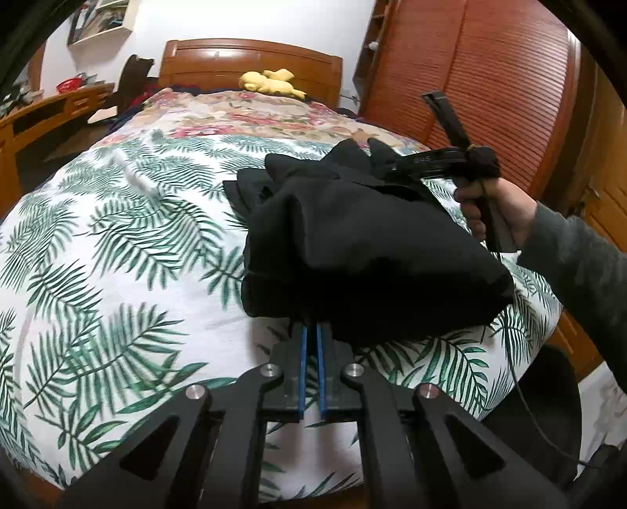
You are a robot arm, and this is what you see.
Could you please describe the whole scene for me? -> This is a bedroom with a wooden-headboard bed covered in a white spread with green leaves, and a yellow soft-looking object lies near the headboard. A bundle of black fabric is held above the bed, with a gripper in the foreground and a hand gripping a black handheld device on the right. Wooden furniture and a large reddish-brown slatted door stand around the bed.
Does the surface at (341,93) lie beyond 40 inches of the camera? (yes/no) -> Yes.
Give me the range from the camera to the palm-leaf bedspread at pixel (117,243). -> 7.4 inches.
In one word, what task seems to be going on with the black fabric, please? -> Folding
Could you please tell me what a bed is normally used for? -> Sleeping and resting
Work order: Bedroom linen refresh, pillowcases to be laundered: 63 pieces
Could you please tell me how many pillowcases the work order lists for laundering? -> 63 pieces
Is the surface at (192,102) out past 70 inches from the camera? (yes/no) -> No.
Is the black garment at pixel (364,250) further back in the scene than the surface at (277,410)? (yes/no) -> Yes.
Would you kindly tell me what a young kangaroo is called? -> A joey
